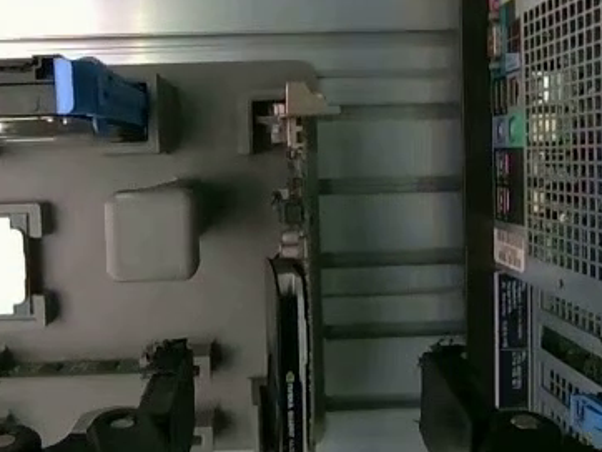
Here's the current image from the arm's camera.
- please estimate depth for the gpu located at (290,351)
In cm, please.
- Approximately 28.1 centimeters
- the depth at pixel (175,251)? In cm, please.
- Approximately 20.8 centimeters
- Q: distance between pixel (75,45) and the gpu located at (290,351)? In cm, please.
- Approximately 19.8 centimeters
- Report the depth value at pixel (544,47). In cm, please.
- Approximately 27.8 centimeters
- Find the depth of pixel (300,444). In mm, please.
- Approximately 287 millimeters
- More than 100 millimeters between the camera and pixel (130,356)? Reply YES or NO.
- YES
